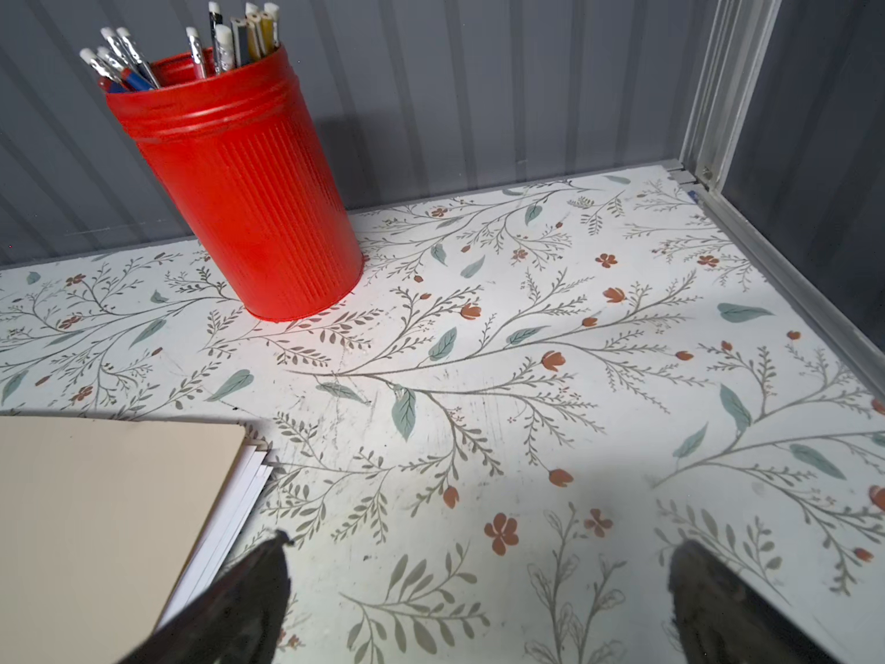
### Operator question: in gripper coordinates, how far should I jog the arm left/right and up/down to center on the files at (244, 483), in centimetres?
13.1 centimetres to the left, 7.9 centimetres down.

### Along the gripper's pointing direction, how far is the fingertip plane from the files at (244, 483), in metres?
0.103 metres.

